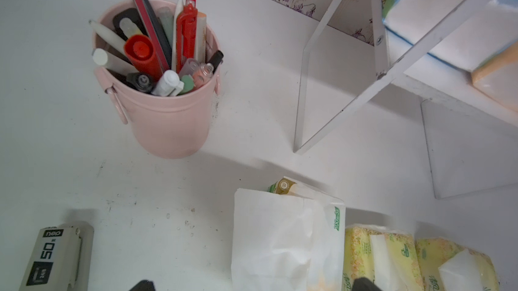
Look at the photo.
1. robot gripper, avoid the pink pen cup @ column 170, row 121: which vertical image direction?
down
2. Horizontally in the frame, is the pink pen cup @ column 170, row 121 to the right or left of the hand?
left
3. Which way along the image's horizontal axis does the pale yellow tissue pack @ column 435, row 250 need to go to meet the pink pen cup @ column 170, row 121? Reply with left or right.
left
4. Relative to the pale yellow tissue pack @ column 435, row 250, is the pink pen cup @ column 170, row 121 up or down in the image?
up
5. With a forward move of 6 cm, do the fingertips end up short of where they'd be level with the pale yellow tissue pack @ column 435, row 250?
yes
